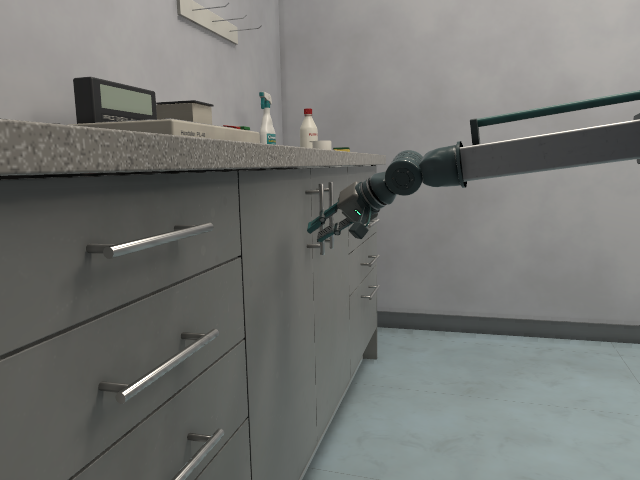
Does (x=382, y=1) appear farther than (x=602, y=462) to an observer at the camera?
Yes

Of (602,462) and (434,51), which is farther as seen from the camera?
(434,51)

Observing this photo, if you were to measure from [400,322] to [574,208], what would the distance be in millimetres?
1022

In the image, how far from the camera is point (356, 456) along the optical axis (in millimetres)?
1540

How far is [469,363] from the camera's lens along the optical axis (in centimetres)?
223.3

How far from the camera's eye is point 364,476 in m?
1.44

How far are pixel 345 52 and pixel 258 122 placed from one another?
0.61m

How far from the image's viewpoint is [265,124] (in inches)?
84.13

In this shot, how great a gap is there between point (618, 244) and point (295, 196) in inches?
76.01

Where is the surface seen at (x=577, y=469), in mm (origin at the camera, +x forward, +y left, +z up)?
(1451, -733, -654)

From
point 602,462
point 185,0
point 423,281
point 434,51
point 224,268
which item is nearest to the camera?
point 224,268

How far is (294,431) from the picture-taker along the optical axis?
3.779 ft

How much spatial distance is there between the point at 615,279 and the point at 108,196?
2498 mm

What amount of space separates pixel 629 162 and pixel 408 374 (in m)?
1.41

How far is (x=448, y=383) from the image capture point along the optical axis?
203.5 cm

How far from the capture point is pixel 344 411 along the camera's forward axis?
71.74 inches

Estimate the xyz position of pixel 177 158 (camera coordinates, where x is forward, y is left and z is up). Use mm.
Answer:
(584, 163, 93)

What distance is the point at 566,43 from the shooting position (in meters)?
2.33

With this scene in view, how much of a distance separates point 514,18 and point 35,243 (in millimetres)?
2473

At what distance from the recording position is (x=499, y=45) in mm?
2403

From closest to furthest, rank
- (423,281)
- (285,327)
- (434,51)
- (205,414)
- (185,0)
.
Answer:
(205,414) < (285,327) < (185,0) < (434,51) < (423,281)

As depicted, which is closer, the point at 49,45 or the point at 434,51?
the point at 49,45

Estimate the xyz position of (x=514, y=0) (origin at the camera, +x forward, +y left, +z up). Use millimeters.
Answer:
(2359, -901, 1109)
